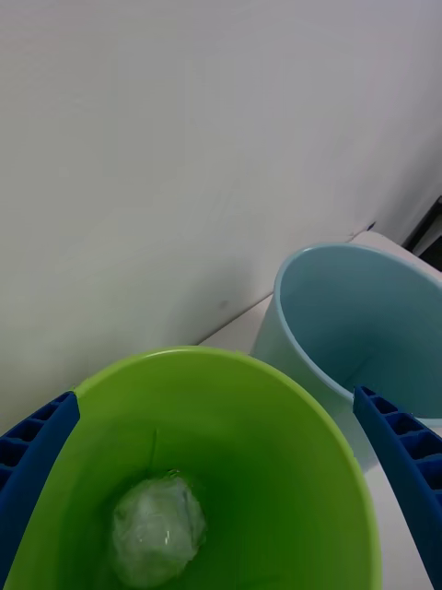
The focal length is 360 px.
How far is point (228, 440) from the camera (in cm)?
27.0
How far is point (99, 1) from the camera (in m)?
0.170
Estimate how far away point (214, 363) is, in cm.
21.7
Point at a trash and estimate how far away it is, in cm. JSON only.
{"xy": [157, 531], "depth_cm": 28.8}
